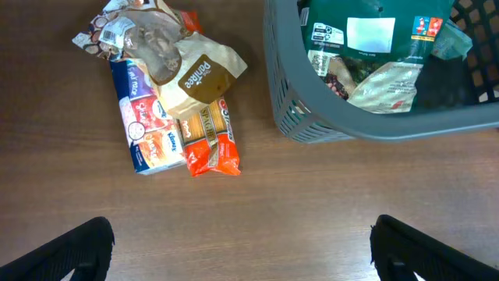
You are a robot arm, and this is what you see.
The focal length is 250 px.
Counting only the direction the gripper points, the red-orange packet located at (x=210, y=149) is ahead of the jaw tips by 0.27 m.
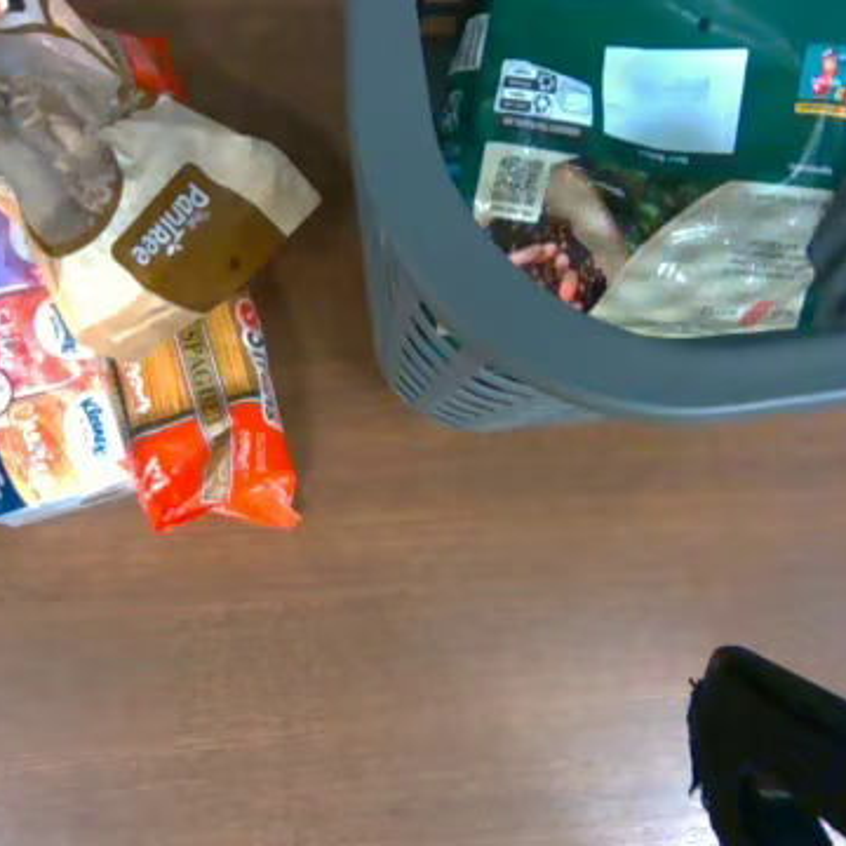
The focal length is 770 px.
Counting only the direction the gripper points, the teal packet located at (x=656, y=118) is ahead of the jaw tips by 0.29 m.
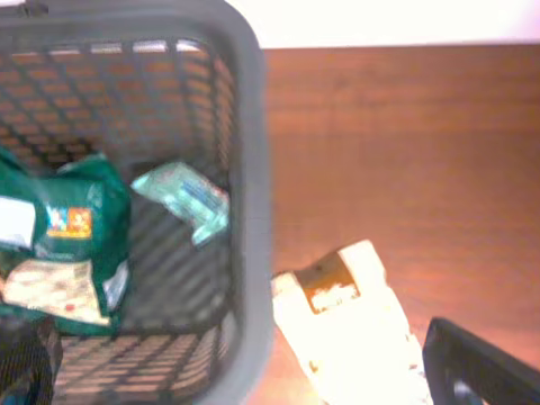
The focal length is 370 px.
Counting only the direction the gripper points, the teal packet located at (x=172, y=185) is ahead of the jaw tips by 0.36 m.
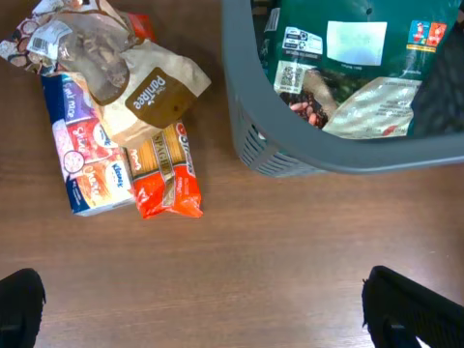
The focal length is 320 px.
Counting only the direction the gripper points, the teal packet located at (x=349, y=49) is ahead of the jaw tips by 0.29 m.
